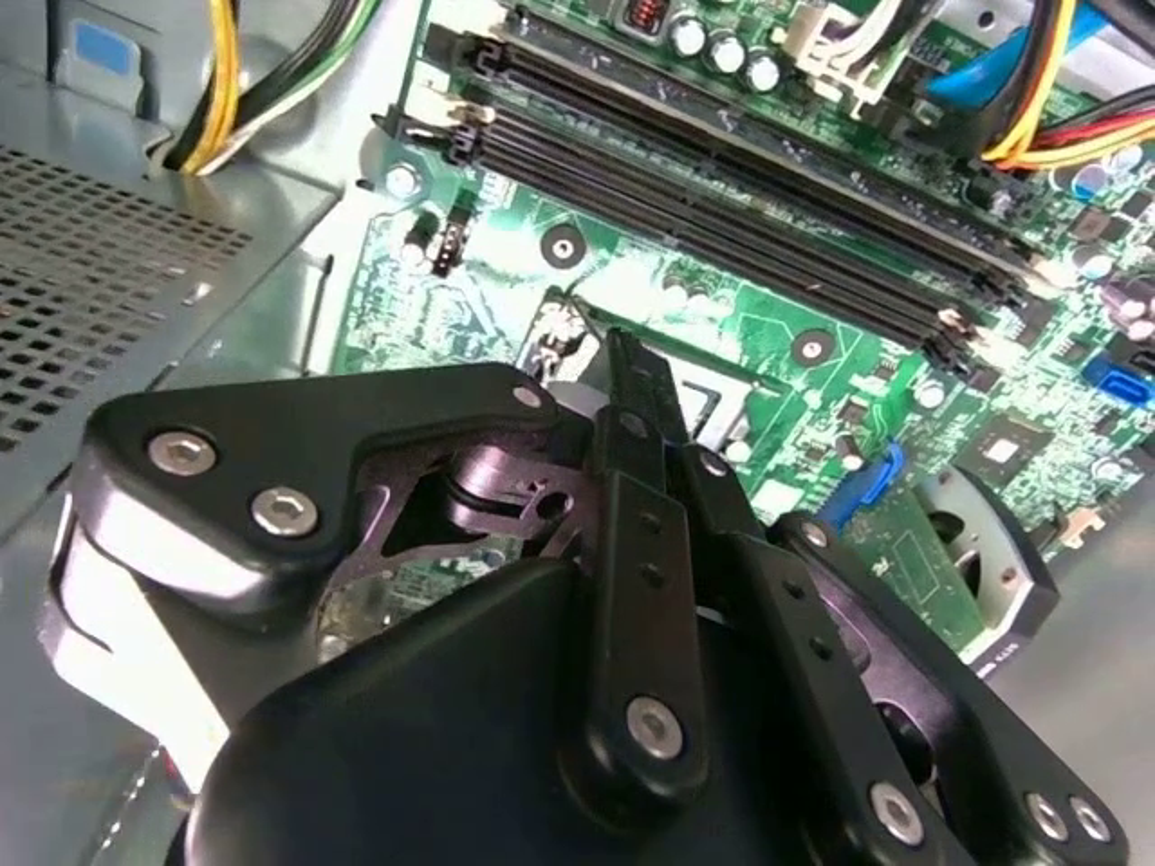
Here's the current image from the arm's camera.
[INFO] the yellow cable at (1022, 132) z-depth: 13 centimeters
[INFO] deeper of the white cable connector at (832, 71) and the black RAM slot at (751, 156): the black RAM slot
